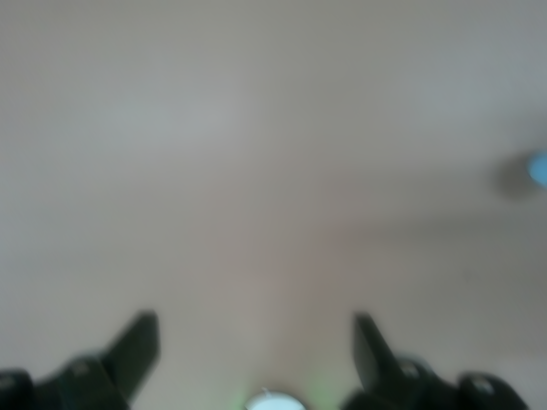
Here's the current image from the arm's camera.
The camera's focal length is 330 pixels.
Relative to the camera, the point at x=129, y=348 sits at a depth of 12 cm.
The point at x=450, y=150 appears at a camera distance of 57 cm.
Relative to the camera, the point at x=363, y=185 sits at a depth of 59 cm.
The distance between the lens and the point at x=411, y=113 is 57 cm.
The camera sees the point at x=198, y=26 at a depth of 56 cm.
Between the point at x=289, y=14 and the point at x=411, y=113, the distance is 26 cm.
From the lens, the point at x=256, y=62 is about 56 cm away.
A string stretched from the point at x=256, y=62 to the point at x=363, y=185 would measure 28 cm.
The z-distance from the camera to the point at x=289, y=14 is 54 cm.
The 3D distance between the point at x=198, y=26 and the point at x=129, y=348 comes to 57 cm.
